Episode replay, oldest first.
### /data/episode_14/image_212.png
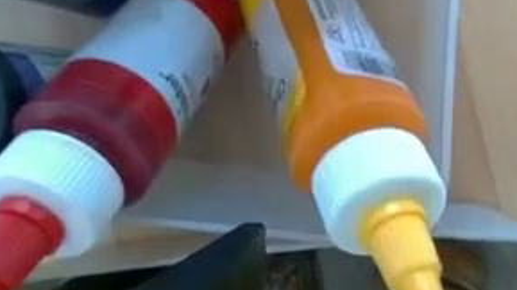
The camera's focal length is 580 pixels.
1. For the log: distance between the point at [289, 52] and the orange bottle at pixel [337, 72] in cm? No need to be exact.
2 centimeters
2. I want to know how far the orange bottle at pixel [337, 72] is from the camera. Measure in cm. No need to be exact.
13 centimeters
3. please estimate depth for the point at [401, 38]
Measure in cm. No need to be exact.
19 centimeters
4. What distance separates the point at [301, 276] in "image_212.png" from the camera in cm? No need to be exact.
18 centimeters
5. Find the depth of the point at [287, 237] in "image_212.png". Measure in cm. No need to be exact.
15 centimeters
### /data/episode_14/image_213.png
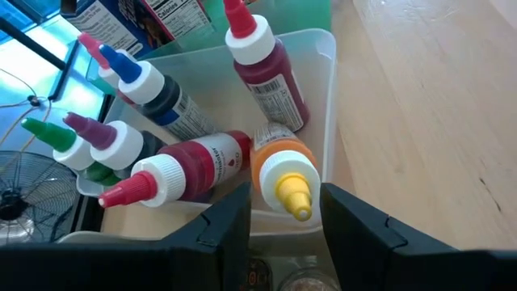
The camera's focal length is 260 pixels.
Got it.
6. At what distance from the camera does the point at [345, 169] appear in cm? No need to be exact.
19 centimeters
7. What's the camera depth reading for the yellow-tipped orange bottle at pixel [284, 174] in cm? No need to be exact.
11 centimeters
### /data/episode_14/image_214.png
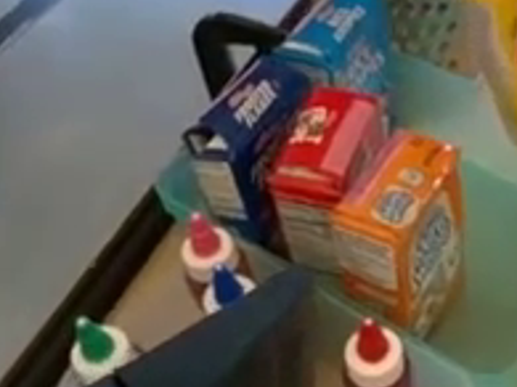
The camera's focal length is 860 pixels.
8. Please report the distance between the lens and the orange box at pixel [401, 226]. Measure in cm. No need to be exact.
42 centimeters
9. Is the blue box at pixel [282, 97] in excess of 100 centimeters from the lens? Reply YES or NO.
NO
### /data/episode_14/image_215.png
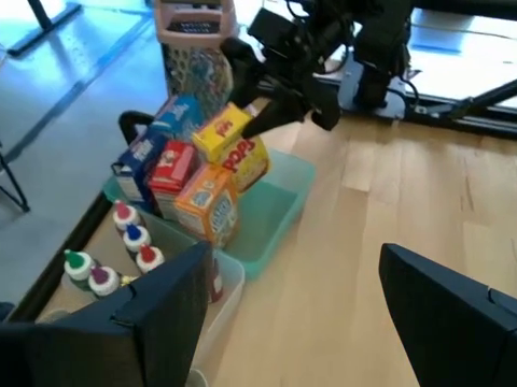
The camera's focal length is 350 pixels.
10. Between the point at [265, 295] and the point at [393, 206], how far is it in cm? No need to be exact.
25 centimeters
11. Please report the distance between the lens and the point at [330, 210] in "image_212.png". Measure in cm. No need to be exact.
12 centimeters
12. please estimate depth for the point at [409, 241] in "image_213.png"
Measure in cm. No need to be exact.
6 centimeters
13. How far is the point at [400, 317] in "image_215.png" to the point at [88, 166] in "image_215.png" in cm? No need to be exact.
193 centimeters
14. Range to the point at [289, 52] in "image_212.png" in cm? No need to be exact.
14 centimeters
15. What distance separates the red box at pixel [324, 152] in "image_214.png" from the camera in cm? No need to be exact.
46 centimeters
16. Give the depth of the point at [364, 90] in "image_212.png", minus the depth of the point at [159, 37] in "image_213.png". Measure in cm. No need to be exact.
-13 centimeters
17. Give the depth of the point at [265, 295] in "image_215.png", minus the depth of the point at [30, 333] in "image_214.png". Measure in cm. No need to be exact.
-120 centimeters
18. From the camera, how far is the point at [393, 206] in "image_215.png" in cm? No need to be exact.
54 centimeters
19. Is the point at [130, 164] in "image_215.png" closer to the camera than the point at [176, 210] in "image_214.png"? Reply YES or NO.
YES
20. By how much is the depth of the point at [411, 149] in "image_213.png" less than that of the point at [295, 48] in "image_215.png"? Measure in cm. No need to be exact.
21 centimeters
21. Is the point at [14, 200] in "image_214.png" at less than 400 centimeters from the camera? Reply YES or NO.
YES
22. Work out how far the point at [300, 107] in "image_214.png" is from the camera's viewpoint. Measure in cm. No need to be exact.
50 centimeters
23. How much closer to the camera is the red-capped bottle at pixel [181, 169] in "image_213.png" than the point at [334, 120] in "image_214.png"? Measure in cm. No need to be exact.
33 centimeters
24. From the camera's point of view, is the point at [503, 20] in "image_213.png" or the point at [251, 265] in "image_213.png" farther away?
The point at [503, 20] in "image_213.png"
